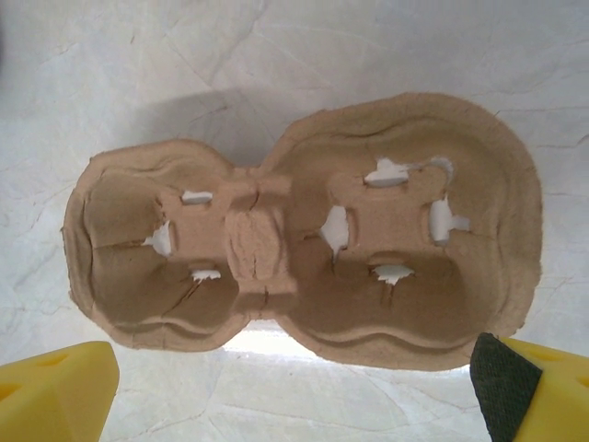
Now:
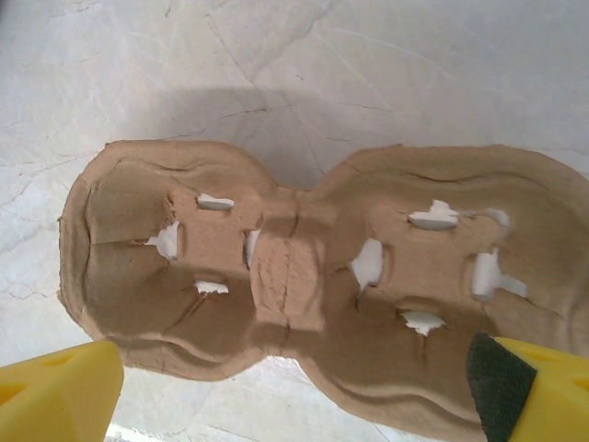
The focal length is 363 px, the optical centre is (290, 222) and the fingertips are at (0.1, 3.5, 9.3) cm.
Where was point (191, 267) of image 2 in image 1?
[185, 259]
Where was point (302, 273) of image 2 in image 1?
[265, 239]
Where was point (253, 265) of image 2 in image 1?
[226, 241]
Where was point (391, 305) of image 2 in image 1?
[363, 263]
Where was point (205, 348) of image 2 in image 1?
[198, 323]
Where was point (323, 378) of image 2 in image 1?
[299, 331]
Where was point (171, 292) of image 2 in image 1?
[171, 284]
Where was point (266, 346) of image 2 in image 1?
[247, 312]
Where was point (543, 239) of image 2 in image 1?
[473, 174]
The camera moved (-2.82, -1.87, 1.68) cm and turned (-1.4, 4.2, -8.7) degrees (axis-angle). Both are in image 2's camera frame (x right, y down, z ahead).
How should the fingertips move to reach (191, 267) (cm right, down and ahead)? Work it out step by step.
Match in image 1: (185, 259)
Lens distortion: small
With the camera's turn undone = (185, 259) rotated by (1.4, -4.2, 8.7) degrees = (152, 232)
Parallax in x = 152 - 191 = -39 px
Pixels from centre = 152 - 290 = -138 px
Depth = (focal length * move right - pixels from centre * move ahead) / parallax = (363 * (-2.82) - (-138) * 1.68) / (-39) = (-1023.66 - (-231.84)) / (-39) = -791.82 / (-39) = 20.3 cm
Right of the camera = (x - centre x) * depth / focal length = (191 - 290) * 20.3 / 363 = -5.5 cm
Down from the camera = (y - centre y) * depth / focal length = (267 - 222) * 20.3 / 363 = 2.5 cm
Offset = (right, down, depth) - fingertips = (-5.5, 2.5, 20.3) - (0.1, 3.5, 9.3) = (-5.6, -1.0, 11.0) cm
Is that point where the fingertips would close? no
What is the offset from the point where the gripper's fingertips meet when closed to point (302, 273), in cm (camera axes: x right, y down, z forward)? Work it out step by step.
Match in image 1: (265, 239)
Lens distortion: small
With the camera's turn undone = (265, 239) rotated by (1.4, -4.2, 8.7) degrees = (237, 224)
Parallax in x = 237 - 302 = -65 px
Pixels from centre = 237 - 290 = -53 px
Depth = (focal length * move right - pixels from centre * move ahead) / parallax = (363 * (-2.82) - (-53) * 1.68) / (-65) = (-1023.66 - (-89.04)) / (-65) = -934.62 / (-65) = 14.4 cm
Right of the camera = (x - centre x) * depth / focal length = (302 - 290) * 14.4 / 363 = 0.5 cm
Down from the camera = (y - centre y) * depth / focal length = (273 - 222) * 14.4 / 363 = 2.0 cm
Offset = (right, down, depth) - fingertips = (0.5, 2.0, 14.4) - (0.1, 3.5, 9.3) = (0.4, -1.5, 5.1) cm
Is that point where the fingertips would close? no
